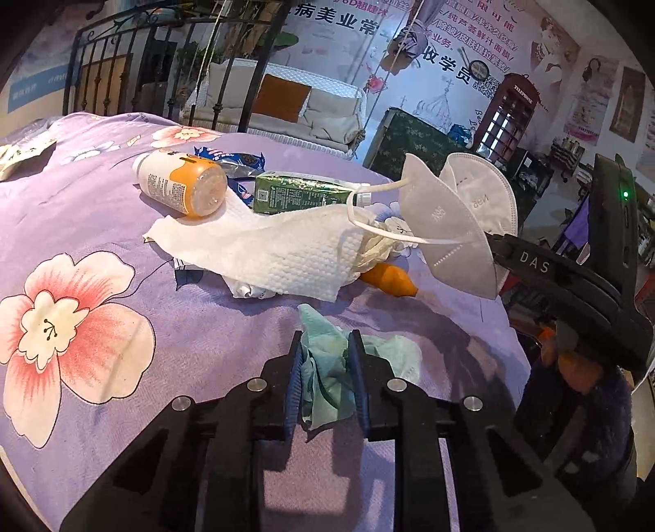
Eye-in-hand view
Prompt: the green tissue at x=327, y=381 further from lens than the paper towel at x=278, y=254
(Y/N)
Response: N.

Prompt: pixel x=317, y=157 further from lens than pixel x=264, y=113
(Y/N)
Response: N.

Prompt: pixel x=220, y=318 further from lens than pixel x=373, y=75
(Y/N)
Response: N.

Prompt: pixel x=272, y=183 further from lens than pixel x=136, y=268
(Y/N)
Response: Y.

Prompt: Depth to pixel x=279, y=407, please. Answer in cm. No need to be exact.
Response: 7 centimeters.

